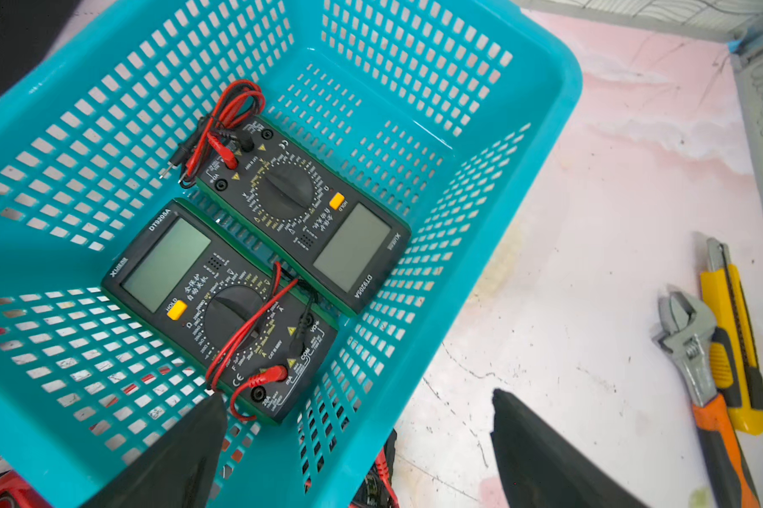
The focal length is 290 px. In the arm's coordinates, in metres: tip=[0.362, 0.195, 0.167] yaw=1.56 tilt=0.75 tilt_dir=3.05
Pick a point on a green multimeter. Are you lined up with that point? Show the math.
Green multimeter: at (330, 231)
Going straight down, the gripper lands at: (343, 375)
Offset right in the image ≈ -0.012 m
Offset up in the image ≈ 0.098 m
Image right, in the arm's axes = (cos(yaw), sin(yaw)) = (cos(1.56), sin(1.56)) = (0.011, 1.000)
Image up, in the arm's axes = (-sin(yaw), cos(yaw)) = (-1.000, 0.011)
Move = offset right · image right + offset up · image up = -0.012 · (0.011, 1.000) + 0.098 · (-1.000, 0.011) = (-0.098, -0.011) m
Goal = tip + move = (0.362, 0.195) + (-0.098, -0.011) = (0.264, 0.184) m
Length of the move = √((-0.098)² + (-0.011)²) = 0.099 m
Lined up (within 0.02 m)? 0.099 ≥ 0.02, so no
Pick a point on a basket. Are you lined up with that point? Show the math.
Basket: at (427, 94)
Going straight down, the gripper lands at: (343, 375)
Offset right in the image ≈ 0.073 m
Offset up in the image ≈ 0.225 m
Image right, in the arm's axes = (cos(yaw), sin(yaw)) = (cos(1.56), sin(1.56)) = (0.011, 1.000)
Image up, in the arm's axes = (-sin(yaw), cos(yaw)) = (-1.000, 0.011)
Move = offset right · image right + offset up · image up = 0.073 · (0.011, 1.000) + 0.225 · (-1.000, 0.011) = (-0.224, 0.075) m
Goal = tip + move = (0.362, 0.195) + (-0.224, 0.075) = (0.138, 0.270) m
Length of the move = √((-0.224)² + 0.075²) = 0.236 m
Lined up (within 0.02 m)? 0.236 ≥ 0.02, so no
